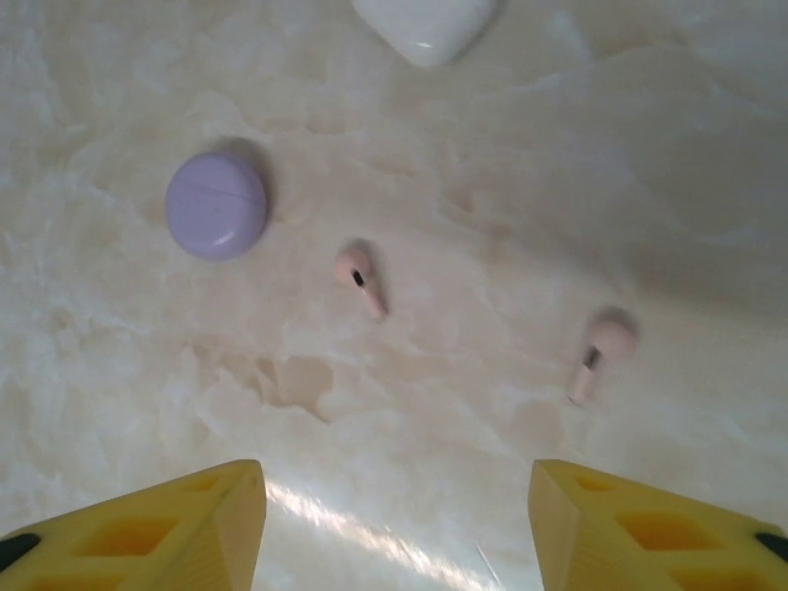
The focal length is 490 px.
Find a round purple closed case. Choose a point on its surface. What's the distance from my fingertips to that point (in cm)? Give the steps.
Where the fingertips would meet: pixel (397, 483), depth ≈ 9.3 cm
Round purple closed case: pixel (218, 205), depth ≈ 21.3 cm
Ahead = object depth - fingertip depth = 21.3 - 9.3 = 12.0 cm
Right of the fingertips ≈ -7.8 cm
Down from the fingertips ≈ -7.8 cm
Distance = sqrt(ahead^2 + right^2 + down^2) = sqrt(12.0^2 + (-7.8)^2 + (-7.8)^2) = 16.3 cm
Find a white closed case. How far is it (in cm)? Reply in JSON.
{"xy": [427, 25], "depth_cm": 18.8}
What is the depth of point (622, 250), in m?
0.182
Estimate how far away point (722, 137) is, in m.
0.173
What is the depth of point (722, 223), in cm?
17.2
